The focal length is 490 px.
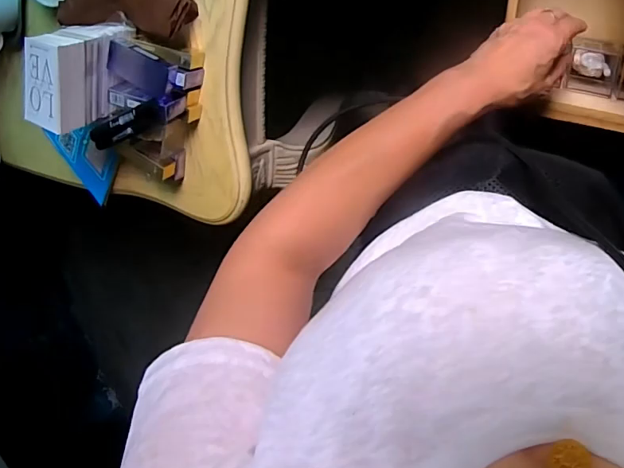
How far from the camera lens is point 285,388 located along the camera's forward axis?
223 mm

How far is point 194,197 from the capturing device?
687 mm

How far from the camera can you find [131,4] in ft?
1.908

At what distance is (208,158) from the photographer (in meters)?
0.657

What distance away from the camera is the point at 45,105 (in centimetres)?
56.9

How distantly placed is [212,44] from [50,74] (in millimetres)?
222

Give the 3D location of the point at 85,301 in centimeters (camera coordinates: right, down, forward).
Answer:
(-126.0, 39.0, 246.6)

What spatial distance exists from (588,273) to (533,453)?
0.308 ft

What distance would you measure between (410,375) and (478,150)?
0.730 ft

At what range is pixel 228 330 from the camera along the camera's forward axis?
0.304m

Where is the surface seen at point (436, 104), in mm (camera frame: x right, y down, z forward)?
(89, -94, 338)

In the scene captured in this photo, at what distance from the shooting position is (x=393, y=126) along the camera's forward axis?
0.342 metres

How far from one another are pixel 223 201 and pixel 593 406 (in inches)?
21.93

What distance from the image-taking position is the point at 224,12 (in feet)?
1.842

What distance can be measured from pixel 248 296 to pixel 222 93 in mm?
374

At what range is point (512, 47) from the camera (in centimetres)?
33.7

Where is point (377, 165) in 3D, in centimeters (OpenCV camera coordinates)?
(4.6, -4.9, 34.3)
